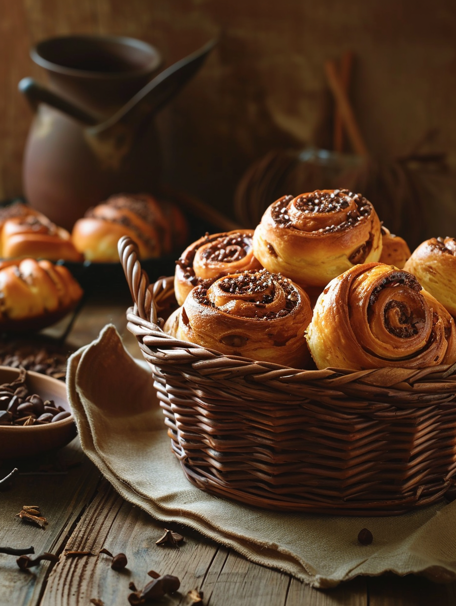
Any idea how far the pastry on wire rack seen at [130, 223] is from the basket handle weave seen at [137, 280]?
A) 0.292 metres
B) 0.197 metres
A
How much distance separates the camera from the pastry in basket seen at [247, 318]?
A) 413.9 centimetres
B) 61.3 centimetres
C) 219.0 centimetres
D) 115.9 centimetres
B
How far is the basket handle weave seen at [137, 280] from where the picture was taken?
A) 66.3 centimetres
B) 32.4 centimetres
A
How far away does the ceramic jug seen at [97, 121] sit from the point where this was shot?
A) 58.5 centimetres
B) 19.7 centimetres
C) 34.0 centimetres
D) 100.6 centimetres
D
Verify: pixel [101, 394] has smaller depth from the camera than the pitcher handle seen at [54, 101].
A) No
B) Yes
B
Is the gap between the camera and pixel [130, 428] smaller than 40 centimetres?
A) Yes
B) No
B
